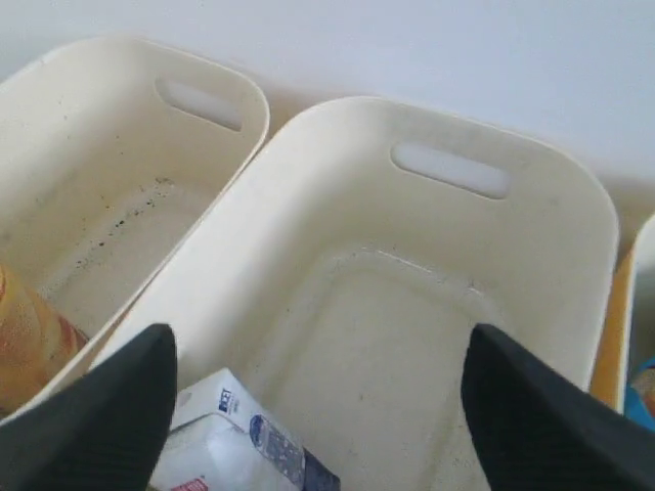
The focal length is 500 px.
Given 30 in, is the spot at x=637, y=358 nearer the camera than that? yes
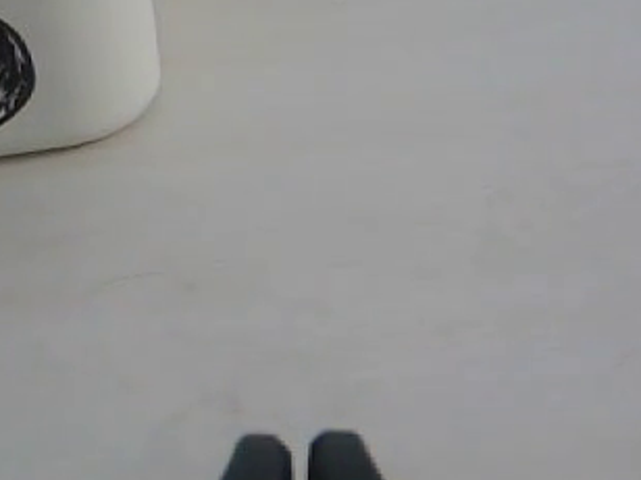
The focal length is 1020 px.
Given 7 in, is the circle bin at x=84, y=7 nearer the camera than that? no
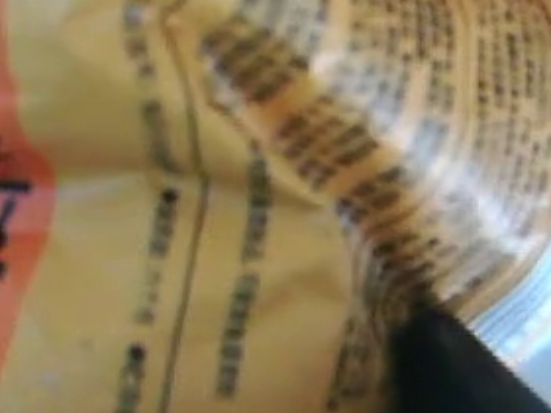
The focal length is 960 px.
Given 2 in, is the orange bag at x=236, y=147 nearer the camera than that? no
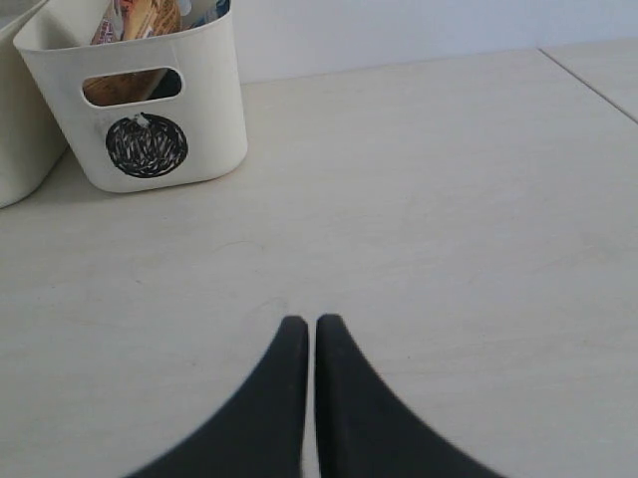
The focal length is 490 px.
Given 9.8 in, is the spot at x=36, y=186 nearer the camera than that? no
